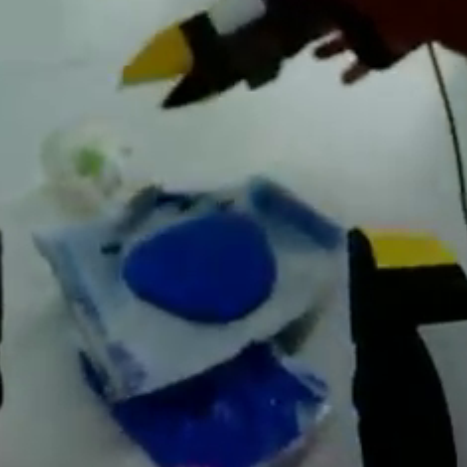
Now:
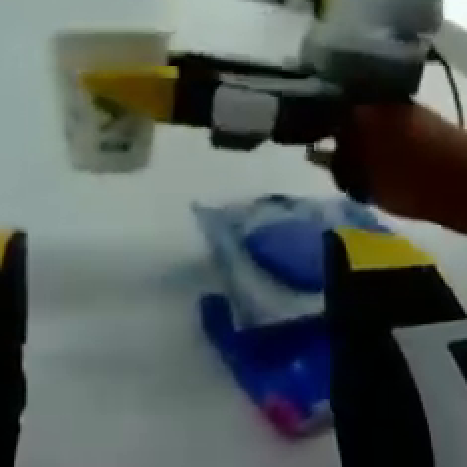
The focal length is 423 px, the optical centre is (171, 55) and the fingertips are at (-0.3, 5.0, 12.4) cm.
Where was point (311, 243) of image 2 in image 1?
[216, 255]
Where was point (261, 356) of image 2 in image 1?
[163, 418]
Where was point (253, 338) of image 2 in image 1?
[145, 403]
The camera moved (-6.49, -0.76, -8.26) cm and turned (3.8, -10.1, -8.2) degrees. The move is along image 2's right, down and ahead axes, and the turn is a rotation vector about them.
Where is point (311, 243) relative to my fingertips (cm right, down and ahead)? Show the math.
Same point in image 1: (216, 255)
Lens distortion: too large to triangulate
Depth ≈ 31.0 cm
Right of the camera ≈ 11.5 cm
Down from the camera ≈ 15.5 cm
Offset = (right, down, depth) - fingertips = (11.5, 15.5, 31.0) - (-0.3, 5.0, 12.4) = (11.8, 10.5, 18.6) cm
Between the fingers? no
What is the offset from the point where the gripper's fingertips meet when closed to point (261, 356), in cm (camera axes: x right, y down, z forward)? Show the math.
Same point in image 1: (163, 418)
Lens distortion: too large to triangulate
Depth ≈ 23.1 cm
Right of the camera ≈ 6.1 cm
Down from the camera ≈ 20.7 cm
Offset = (right, down, depth) - fingertips = (6.1, 20.7, 23.1) - (-0.3, 5.0, 12.4) = (6.4, 15.7, 10.7) cm
Between the fingers? no
